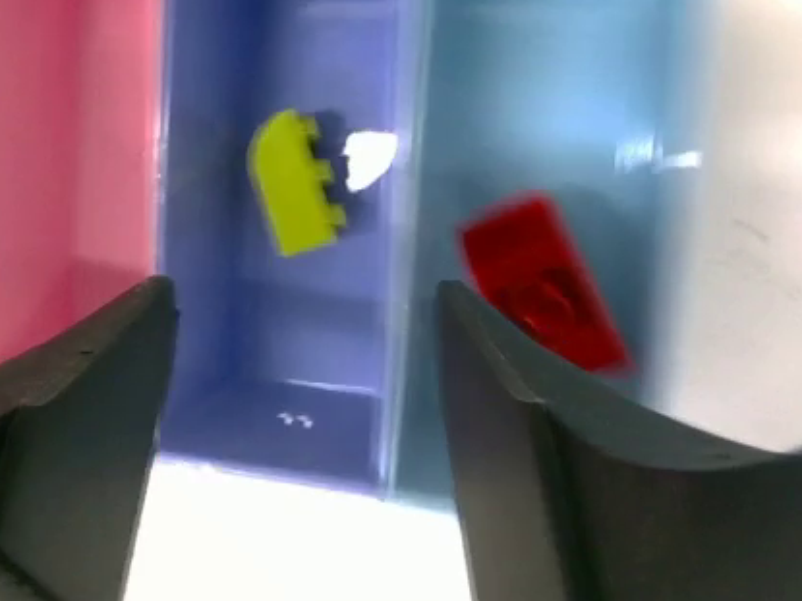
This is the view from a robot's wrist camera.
Operator: Suppose the yellow-green lego seen at (286, 174) is rotated so it points at the red lego seen at (528, 271). Does it then point left or right in the camera's view?
Robot: Right.
Operator: Which side of the photo, top or bottom, should a crop start from so that the yellow-green lego seen at (286, 174) disappears before the red lego seen at (528, 271)?
Robot: Top.
Operator: Going straight to the yellow-green lego seen at (286, 174) from the red lego seen at (528, 271), does the wrist move toward the image's left or right side?
Robot: Left.
